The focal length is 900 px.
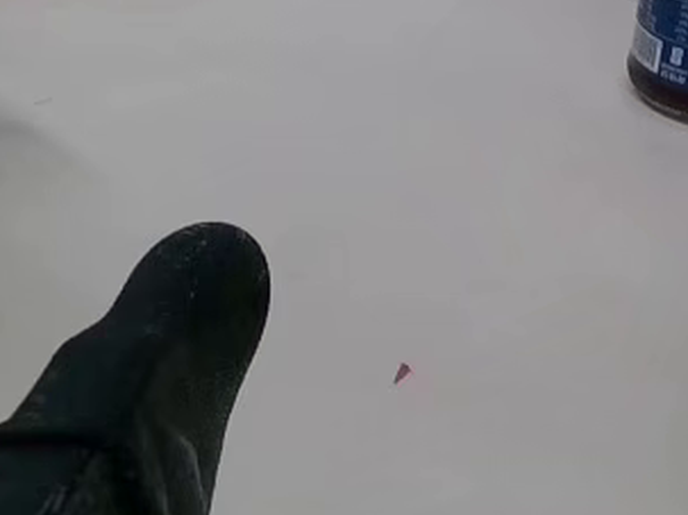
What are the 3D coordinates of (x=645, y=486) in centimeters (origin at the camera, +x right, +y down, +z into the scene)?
(6.4, 4.9, 18.4)

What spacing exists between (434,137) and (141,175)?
94 mm

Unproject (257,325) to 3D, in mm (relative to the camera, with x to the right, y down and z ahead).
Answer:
(-9, 8, 103)

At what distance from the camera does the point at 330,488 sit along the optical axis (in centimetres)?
19.0

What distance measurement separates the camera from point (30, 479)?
6.7cm

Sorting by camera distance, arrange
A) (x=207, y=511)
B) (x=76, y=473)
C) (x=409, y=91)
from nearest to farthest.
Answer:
(x=76, y=473)
(x=207, y=511)
(x=409, y=91)

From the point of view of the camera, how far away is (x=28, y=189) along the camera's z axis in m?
0.28

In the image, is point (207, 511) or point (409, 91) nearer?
point (207, 511)

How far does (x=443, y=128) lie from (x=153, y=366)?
0.23 meters

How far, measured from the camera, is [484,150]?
0.29 metres

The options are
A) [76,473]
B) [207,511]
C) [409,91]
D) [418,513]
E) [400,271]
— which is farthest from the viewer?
[409,91]

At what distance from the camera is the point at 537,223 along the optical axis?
10.12 inches

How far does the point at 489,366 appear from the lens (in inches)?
8.45

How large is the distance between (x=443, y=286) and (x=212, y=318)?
153 mm

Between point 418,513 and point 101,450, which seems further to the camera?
point 418,513

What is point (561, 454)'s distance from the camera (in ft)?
0.63

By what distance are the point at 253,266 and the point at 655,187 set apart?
200mm

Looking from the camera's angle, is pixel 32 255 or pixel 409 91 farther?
pixel 409 91

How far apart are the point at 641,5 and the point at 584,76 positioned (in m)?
0.04

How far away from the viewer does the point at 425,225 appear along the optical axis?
25.8cm

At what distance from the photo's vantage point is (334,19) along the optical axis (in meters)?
0.37

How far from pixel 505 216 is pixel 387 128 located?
2.41 inches

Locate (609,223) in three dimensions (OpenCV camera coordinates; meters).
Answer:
(0.079, -0.010, 0.255)
